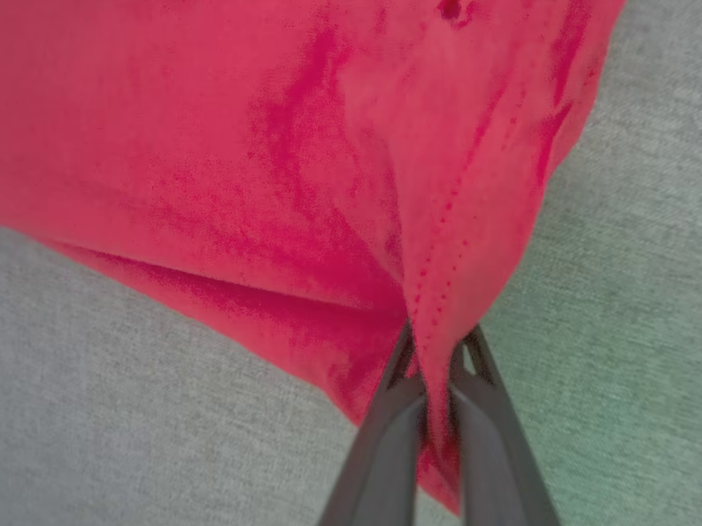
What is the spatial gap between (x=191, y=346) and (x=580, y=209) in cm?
12.2

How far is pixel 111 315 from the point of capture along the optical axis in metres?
0.155

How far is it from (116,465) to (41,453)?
0.117ft

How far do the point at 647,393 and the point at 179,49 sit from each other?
159mm

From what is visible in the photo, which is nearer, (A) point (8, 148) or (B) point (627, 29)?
(B) point (627, 29)

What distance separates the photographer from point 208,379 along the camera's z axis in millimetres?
145

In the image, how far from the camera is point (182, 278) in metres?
0.139

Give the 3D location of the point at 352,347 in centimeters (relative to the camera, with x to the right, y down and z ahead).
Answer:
(0.1, 2.3, 11.9)

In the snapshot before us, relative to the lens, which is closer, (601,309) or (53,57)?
(601,309)

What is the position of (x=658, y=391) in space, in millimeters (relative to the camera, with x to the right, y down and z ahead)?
(79, 33, 100)

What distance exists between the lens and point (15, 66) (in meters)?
0.150

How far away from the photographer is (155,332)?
0.150 m

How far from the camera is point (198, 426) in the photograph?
0.148 metres

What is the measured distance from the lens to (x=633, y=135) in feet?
0.329

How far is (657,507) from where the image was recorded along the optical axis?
0.334ft

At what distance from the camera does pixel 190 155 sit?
134mm

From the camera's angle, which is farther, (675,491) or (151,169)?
(151,169)

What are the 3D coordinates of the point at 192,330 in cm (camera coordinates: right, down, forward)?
(-4.8, 2.1, 14.5)

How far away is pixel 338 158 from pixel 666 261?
89mm

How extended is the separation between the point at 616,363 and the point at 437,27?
3.83 inches

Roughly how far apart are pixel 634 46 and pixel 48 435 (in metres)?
0.227
